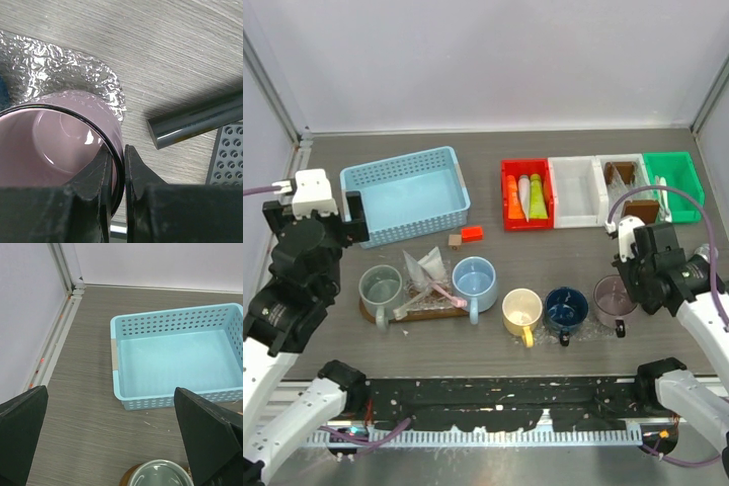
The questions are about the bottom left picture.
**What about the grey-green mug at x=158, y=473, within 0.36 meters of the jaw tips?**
yes

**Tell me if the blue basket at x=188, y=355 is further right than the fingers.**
yes

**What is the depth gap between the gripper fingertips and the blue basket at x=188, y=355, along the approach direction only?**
Something like 27 centimeters.

